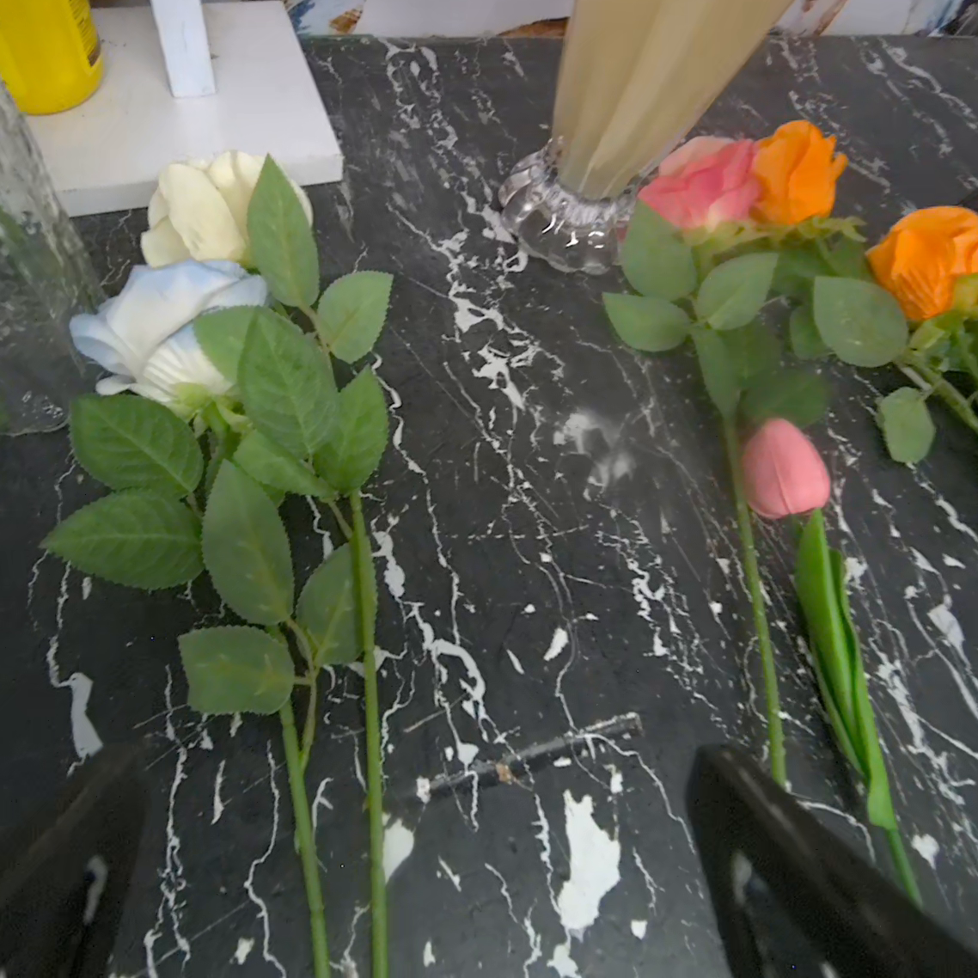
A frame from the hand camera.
After a vertical cut through the gripper's center, which piece, left or right, should I keep to hold on to the orange rose at pixel <941, 245>?
(A) right
(B) left
Answer:
A
If I draw an arrow from the orange rose at pixel <941, 245> to the gripper, does it point left or right?
(A) left
(B) right
Answer:
A
